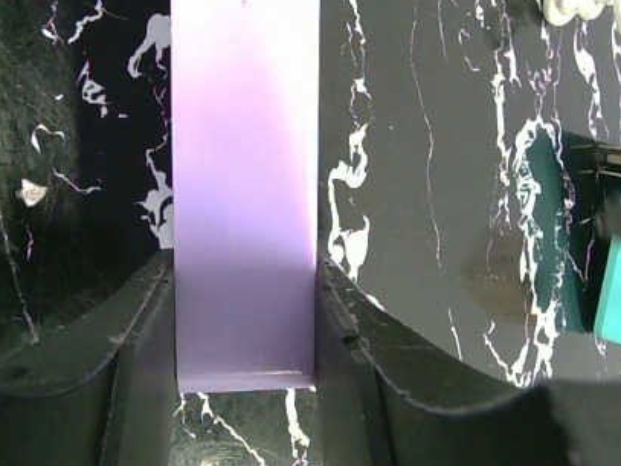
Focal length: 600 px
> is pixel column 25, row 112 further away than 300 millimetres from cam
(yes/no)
no
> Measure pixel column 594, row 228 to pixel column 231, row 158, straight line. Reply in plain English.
~332 millimetres
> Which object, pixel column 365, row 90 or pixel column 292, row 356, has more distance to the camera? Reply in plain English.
Pixel column 365, row 90 is the more distant one.
